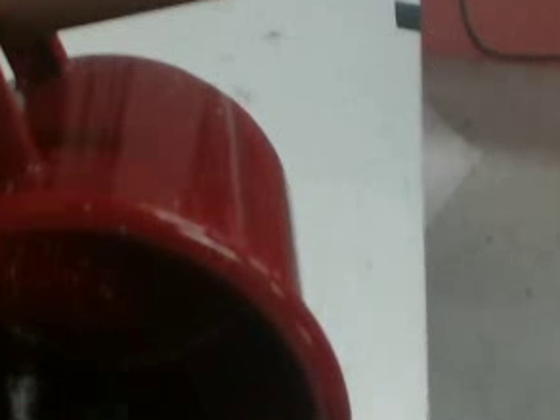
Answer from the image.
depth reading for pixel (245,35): 57 centimetres
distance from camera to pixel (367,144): 55 centimetres
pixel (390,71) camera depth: 58 centimetres
